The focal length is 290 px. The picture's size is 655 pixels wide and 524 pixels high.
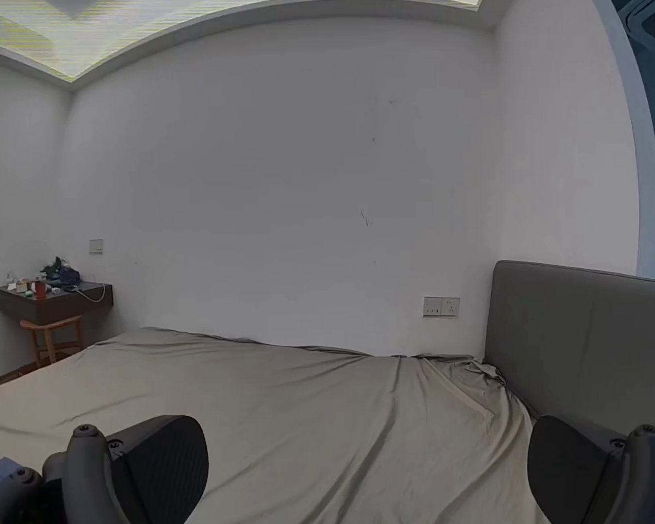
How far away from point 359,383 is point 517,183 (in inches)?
43.47

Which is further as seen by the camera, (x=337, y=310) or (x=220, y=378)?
(x=337, y=310)

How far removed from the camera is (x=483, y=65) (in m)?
1.177

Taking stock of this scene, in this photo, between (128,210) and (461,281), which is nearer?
(461,281)

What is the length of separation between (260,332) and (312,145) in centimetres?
96.9

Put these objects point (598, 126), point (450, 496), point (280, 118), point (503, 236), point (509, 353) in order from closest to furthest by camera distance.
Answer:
point (450, 496)
point (598, 126)
point (509, 353)
point (503, 236)
point (280, 118)

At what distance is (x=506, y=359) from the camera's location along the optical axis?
0.975 meters

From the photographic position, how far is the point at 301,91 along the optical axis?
1.343 m

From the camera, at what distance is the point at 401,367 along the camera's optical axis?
118.8cm

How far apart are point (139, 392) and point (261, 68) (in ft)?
5.378

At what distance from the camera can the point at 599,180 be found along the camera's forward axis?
54.2 centimetres

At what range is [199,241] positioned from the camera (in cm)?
146.6

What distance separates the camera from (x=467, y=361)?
1207 millimetres

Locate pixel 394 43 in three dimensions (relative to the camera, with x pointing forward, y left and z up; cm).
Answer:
(125.0, -31.6, 119.6)

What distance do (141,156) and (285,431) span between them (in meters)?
1.730

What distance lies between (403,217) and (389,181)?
18.2 centimetres

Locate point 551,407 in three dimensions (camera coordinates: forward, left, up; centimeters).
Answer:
(59.9, -65.4, -42.9)

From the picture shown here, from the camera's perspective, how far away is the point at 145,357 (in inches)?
43.88

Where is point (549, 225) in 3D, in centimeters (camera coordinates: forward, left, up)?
(82.5, -79.1, 15.0)

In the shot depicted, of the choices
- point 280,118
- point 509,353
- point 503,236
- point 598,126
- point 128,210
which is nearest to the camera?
point 598,126

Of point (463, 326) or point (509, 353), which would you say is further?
point (463, 326)

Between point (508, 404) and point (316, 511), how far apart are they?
0.741 m

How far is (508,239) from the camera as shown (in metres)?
1.167
